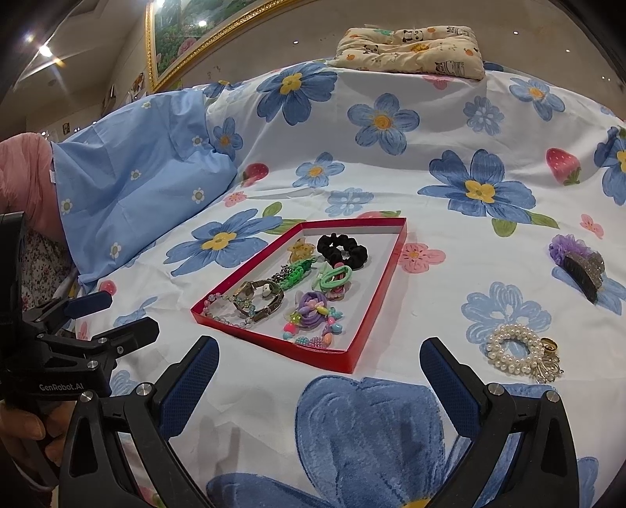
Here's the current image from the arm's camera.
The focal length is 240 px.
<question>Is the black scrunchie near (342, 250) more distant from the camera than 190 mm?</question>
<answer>yep</answer>
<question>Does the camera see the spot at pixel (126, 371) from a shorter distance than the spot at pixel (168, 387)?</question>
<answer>nope</answer>
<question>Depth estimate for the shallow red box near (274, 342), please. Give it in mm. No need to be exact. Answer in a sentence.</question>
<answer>The shallow red box near (274, 342) sits 199 mm from the camera.</answer>
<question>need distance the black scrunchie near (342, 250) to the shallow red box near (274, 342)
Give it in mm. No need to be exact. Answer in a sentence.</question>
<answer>A string stretched from the black scrunchie near (342, 250) to the shallow red box near (274, 342) would measure 212 mm.</answer>
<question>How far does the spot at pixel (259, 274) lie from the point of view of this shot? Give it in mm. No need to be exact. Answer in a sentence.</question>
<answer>The distance from the camera to the spot at pixel (259, 274) is 370 mm.</answer>
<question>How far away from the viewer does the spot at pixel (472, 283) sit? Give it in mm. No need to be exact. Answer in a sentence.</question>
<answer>The depth at the spot at pixel (472, 283) is 249 mm.</answer>
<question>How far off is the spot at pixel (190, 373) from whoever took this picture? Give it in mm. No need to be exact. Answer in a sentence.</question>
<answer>Relative to the camera, the spot at pixel (190, 373) sits at a depth of 78 mm.</answer>
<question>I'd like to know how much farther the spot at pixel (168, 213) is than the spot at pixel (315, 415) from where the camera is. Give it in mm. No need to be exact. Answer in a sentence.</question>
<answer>Measured from the camera, the spot at pixel (168, 213) sits behind the spot at pixel (315, 415) by 476 mm.</answer>
